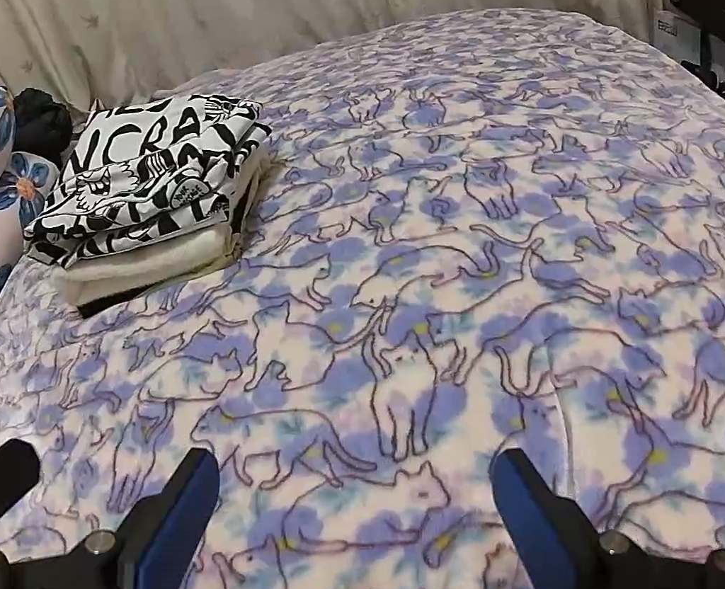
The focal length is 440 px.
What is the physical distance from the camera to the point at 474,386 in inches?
12.20

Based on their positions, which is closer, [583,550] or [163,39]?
[583,550]

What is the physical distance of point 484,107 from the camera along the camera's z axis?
2.030ft

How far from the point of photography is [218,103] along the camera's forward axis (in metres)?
0.56

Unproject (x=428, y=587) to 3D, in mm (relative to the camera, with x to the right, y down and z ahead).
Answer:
(39, 167, 207)

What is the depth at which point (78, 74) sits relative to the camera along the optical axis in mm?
1160

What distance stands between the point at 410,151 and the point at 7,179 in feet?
3.20

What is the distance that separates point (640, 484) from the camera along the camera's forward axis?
0.22 m

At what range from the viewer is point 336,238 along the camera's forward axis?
1.565 ft

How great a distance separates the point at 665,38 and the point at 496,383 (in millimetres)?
1400

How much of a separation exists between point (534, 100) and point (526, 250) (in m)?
0.36

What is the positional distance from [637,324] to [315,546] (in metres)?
0.30

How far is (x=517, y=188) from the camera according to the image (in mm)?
471

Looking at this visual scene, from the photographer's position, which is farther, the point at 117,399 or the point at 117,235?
the point at 117,235

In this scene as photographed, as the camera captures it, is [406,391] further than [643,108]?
No

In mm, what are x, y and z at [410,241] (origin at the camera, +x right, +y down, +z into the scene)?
(49, -55, 443)

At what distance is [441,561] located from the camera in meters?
0.22

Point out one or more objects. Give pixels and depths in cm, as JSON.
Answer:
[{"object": "black-and-white lettered garment", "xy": [149, 176], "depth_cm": 50.0}]
